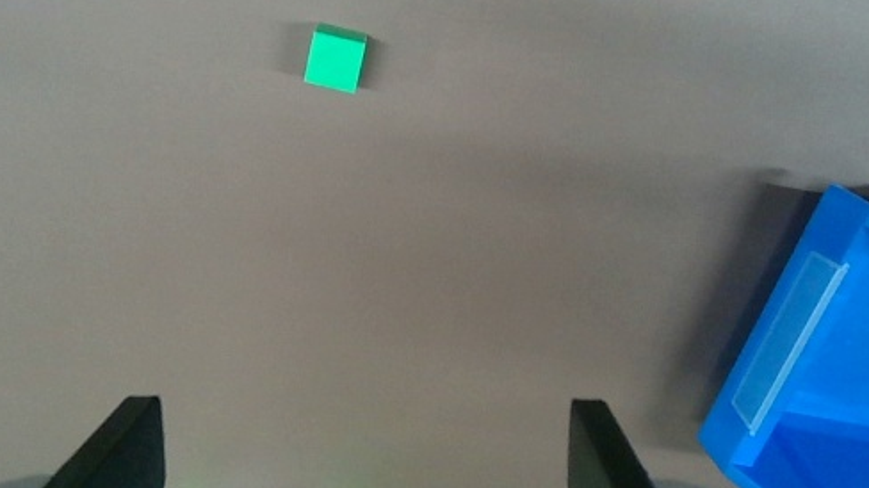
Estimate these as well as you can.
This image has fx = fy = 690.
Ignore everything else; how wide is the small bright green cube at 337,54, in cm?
3.6cm.

